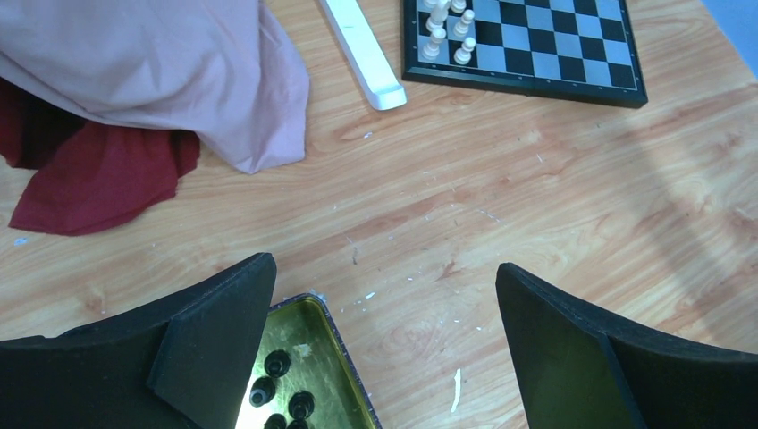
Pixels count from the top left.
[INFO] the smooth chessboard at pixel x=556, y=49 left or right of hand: Right.
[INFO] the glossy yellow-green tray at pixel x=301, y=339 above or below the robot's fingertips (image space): Below.
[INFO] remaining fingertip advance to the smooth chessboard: 341 mm.
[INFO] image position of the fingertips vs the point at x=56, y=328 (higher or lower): Higher.
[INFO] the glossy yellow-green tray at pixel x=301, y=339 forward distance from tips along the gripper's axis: 40 mm.
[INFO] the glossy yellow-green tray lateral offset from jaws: Left: 67 mm.
